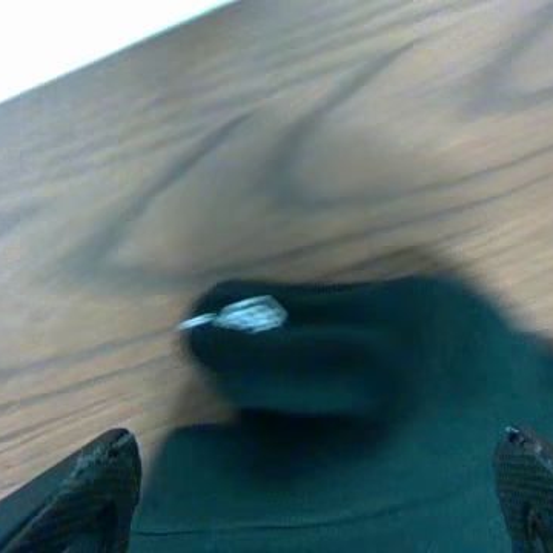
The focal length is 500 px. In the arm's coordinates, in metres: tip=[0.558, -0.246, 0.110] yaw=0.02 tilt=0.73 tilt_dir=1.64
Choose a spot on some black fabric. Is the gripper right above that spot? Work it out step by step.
Black fabric: pixel (378, 390)
Where the gripper would land: (327, 433)
Error right in the image: about 0.020 m
Error up in the image: about 0.017 m
Image right, in the arm's axes = (cos(yaw), sin(yaw)) = (cos(0.02), sin(0.02)) = (1.000, 0.020)
Image up, in the arm's axes = (-sin(yaw), cos(yaw)) = (-0.020, 1.000)
Move = error right * image right + error up * image up = 0.020 * (1.000, 0.020) + 0.017 * (-0.020, 1.000) = (0.020, 0.017) m
New position = tip + move = (0.558, -0.246) + (0.020, 0.017) = (0.578, -0.229) m
Length of the move = sqrt(0.020^2 + 0.017^2) = 0.026 m
Lined up (within 0.02 m)? 0.026 >= 0.02, so no
